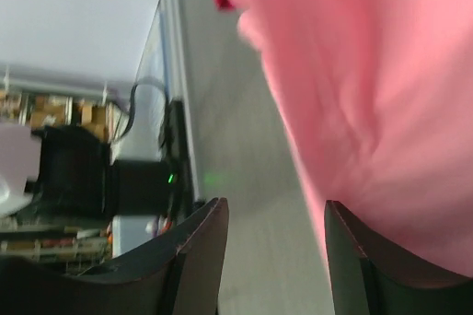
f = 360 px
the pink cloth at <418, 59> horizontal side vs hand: right
